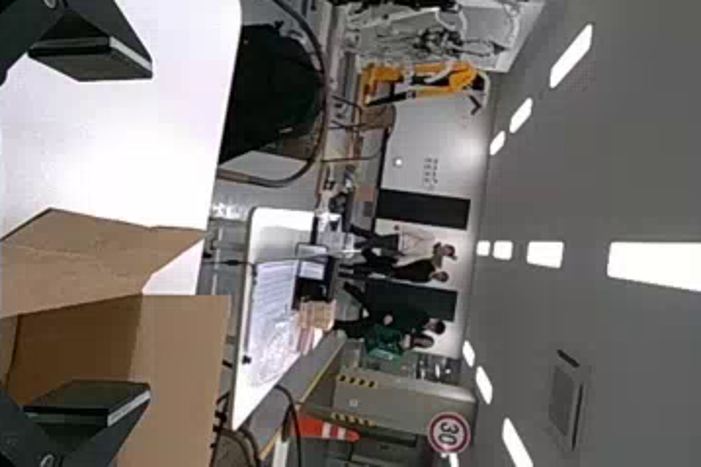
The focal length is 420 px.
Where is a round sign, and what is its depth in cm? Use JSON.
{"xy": [450, 430], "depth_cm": 455.5}
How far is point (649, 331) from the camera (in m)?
2.758
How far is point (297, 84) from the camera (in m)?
1.197
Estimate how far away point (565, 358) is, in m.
3.934
